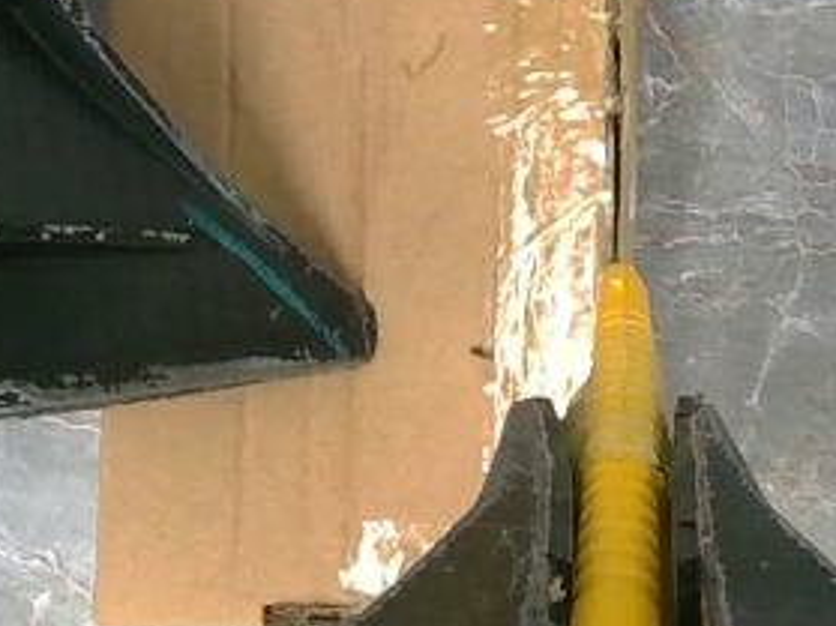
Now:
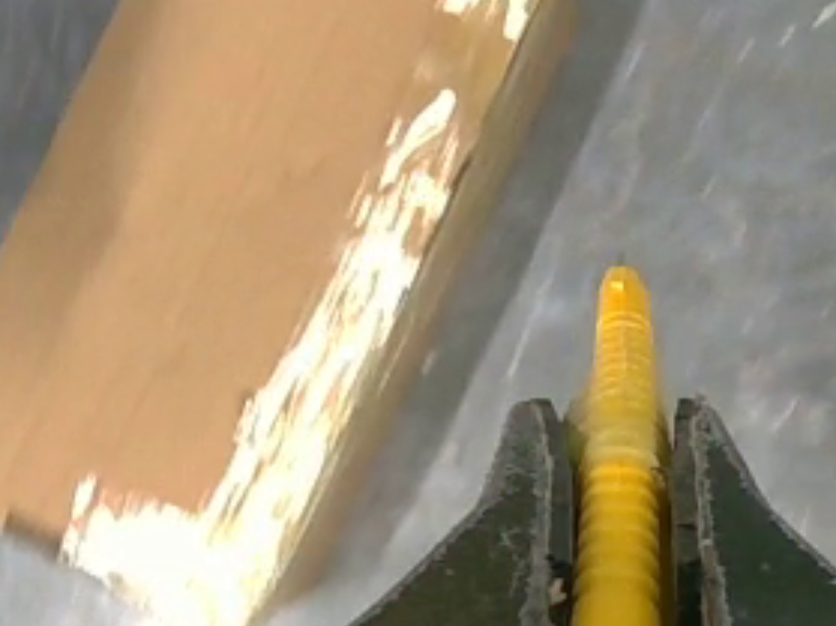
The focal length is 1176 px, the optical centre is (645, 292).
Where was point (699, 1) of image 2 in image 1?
out of view
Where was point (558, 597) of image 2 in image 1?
on the gripper
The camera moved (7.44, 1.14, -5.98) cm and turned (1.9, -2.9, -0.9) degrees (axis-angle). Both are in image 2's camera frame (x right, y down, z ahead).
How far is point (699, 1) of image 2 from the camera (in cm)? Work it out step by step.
Match in image 1: out of view, so can't triangulate
Depth by eye ≈ 32.7 cm
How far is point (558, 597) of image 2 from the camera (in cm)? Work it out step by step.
Match in image 1: it moves with the camera, so can't triangulate
Depth by eye ≈ 9.4 cm
